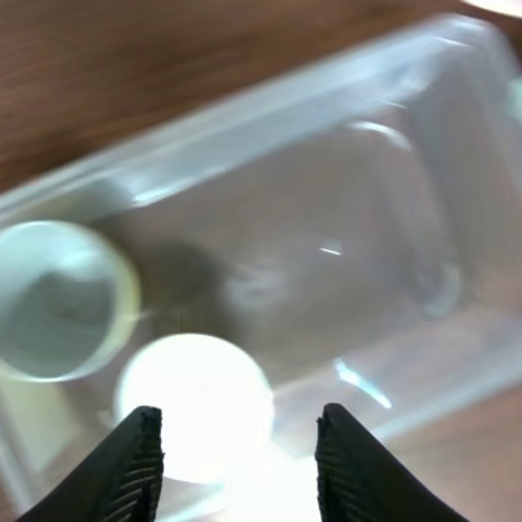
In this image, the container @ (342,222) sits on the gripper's right.
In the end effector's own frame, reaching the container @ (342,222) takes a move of 8.2 cm to the right, 5.1 cm down and 24.4 cm forward.
